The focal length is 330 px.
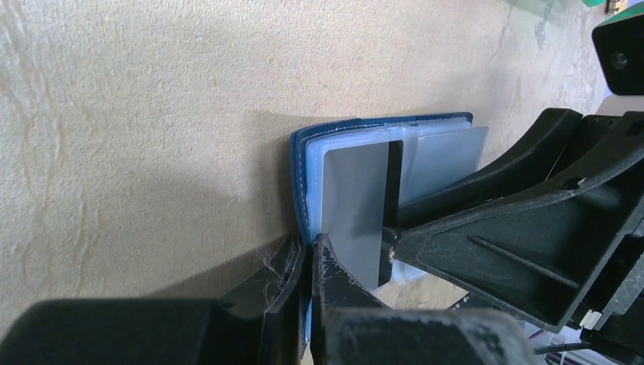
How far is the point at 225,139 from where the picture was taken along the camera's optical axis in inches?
4.73

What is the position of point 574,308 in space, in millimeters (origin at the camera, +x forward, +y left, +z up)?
(142, -109, -54)

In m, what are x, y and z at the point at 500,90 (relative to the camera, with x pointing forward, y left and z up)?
(0.268, -0.143, 0.078)

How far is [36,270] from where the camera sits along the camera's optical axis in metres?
0.091

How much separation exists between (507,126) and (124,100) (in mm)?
300

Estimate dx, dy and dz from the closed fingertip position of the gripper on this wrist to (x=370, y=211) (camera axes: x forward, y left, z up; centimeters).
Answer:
(2.3, -3.0, 1.1)

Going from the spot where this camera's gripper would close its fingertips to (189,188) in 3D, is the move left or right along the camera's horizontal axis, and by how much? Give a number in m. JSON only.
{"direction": "left", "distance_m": 0.041}

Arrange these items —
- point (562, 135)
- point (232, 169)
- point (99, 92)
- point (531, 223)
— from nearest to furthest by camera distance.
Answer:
point (99, 92) < point (232, 169) < point (531, 223) < point (562, 135)

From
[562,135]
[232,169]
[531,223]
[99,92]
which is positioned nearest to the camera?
[99,92]

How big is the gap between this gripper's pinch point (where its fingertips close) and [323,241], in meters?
0.022

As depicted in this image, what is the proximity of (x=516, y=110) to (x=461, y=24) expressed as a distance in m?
0.132

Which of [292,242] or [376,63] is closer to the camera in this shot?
[292,242]

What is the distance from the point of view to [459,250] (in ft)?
0.500

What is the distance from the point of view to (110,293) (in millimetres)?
105

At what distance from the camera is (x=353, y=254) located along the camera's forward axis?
17.1 centimetres

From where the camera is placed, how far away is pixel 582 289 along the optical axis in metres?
0.138

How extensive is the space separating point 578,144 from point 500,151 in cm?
12.7

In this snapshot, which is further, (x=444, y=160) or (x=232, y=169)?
(x=444, y=160)

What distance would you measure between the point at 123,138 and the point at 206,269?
5.7cm

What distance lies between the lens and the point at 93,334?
0.031m

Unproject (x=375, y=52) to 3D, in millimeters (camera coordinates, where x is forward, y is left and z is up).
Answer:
(162, -24, 66)

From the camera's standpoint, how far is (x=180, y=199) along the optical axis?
0.373ft

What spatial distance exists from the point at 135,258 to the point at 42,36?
68mm

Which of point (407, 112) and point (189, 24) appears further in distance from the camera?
point (407, 112)

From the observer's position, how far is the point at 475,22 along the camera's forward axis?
0.218 meters

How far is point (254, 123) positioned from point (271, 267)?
57 mm

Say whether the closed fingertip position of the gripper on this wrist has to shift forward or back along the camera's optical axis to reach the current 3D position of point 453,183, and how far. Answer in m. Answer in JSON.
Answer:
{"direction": "forward", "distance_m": 0.036}
